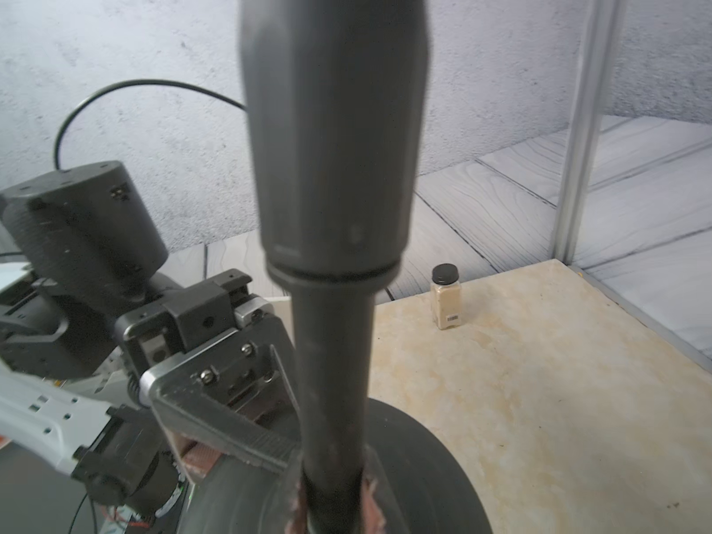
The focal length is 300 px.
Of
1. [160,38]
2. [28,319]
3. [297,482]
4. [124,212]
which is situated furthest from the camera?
[160,38]

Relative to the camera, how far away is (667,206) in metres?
0.456

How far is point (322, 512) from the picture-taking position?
0.074 m

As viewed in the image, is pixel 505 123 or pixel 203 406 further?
pixel 505 123

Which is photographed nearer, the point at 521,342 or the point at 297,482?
the point at 297,482

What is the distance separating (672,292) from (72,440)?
800mm

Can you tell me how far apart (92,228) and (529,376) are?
1.708ft

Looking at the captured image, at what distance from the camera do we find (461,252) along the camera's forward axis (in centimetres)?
64.2

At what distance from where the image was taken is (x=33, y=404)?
0.279 m

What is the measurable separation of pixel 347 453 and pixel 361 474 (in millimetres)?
11

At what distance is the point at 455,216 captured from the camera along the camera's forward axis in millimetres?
603

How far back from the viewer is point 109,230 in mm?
155

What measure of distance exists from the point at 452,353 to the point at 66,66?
68.8 cm

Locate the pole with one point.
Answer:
[332,370]

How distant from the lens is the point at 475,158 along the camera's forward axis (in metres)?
0.559

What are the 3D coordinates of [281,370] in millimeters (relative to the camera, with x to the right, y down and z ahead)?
(-38, 48, 145)

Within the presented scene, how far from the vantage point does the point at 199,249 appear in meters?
0.544

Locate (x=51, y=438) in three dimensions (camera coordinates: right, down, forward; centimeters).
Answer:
(-31.6, 16.5, 27.8)
